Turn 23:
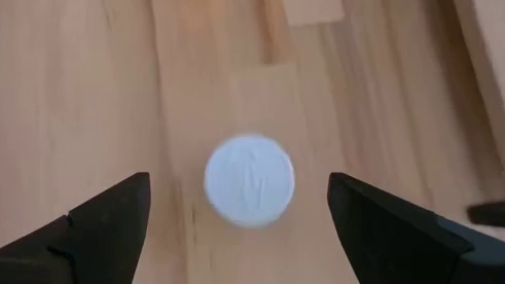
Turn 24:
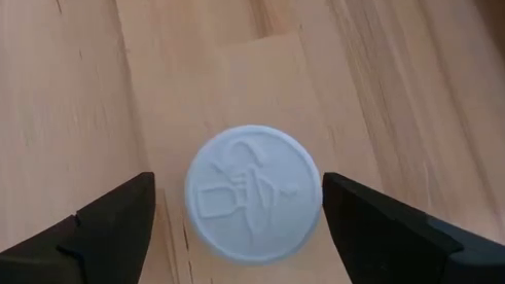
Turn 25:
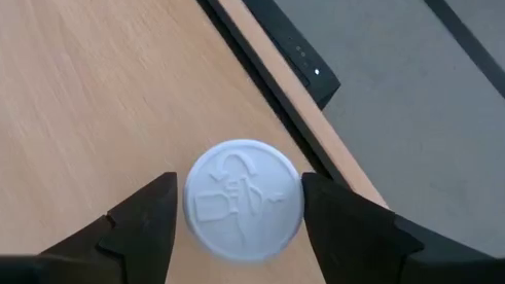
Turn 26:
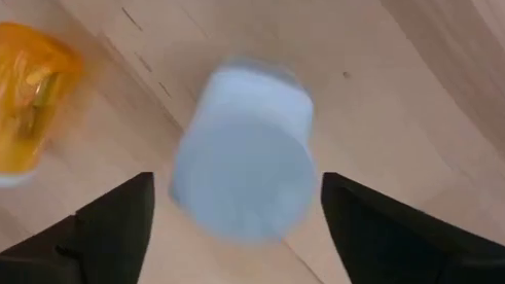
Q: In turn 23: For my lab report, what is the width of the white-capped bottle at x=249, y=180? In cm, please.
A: My estimate is 3.8 cm.
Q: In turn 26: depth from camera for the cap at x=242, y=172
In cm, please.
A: The camera is 9.3 cm from the cap at x=242, y=172.
